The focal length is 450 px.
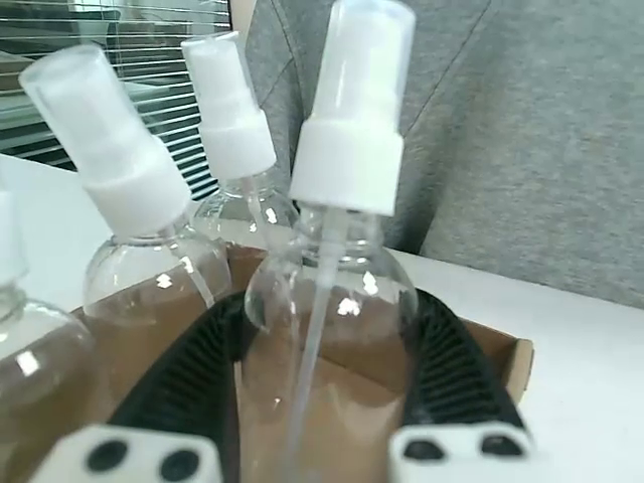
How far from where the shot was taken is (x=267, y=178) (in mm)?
148

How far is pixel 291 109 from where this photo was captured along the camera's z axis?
0.343 meters

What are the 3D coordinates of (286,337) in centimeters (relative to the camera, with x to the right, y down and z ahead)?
(-1.1, 2.3, 11.0)

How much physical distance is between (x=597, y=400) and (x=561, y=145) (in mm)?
133

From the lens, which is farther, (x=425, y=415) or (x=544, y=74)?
(x=544, y=74)

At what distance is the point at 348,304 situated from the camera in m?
0.106

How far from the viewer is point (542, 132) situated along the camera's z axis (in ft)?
0.825

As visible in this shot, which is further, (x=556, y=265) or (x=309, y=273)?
(x=556, y=265)

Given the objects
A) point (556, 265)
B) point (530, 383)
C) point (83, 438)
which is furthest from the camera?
point (556, 265)

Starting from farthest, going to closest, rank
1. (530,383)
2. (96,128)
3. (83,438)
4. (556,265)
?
(556,265) > (530,383) > (96,128) > (83,438)

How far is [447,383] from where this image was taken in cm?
9.2

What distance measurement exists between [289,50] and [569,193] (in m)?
0.211

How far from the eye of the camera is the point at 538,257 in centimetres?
28.1

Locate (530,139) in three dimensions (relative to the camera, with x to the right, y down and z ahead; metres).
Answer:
(0.111, -0.057, 0.255)

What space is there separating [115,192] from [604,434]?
21.4 cm

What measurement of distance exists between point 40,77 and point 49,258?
0.269m

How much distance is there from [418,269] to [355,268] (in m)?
0.212

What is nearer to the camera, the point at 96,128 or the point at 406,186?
the point at 96,128

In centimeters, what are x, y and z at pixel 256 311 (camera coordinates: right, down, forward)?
(-1.9, 1.7, 11.3)

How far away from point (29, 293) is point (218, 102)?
0.221 metres

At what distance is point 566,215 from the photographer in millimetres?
264

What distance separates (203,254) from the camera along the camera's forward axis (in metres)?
0.123

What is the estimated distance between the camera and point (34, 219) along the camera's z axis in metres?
0.366
